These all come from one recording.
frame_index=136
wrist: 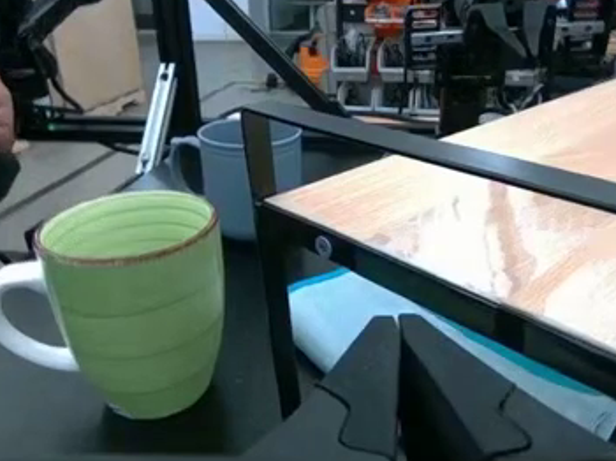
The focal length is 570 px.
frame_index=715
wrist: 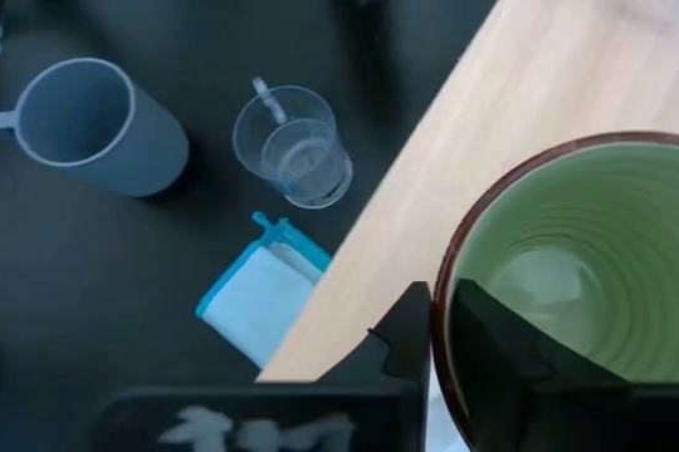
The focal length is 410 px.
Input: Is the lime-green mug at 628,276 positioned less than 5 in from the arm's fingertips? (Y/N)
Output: Y
